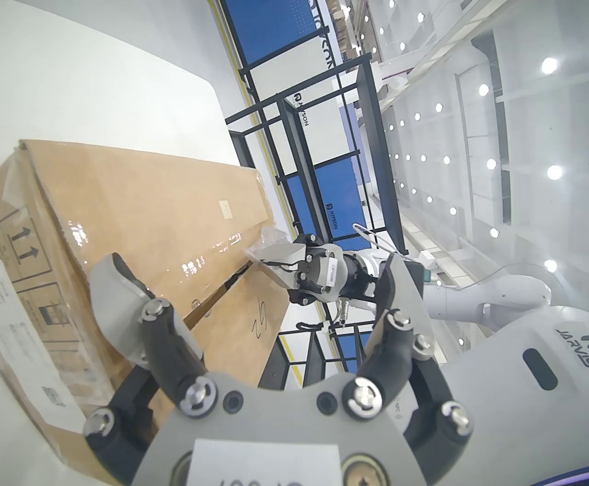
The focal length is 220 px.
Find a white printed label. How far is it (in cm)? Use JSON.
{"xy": [332, 265], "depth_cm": 27.1}
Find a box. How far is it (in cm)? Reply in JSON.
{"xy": [181, 220], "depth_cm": 16.6}
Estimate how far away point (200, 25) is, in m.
1.953
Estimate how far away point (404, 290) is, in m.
0.093
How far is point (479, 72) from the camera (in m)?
3.437
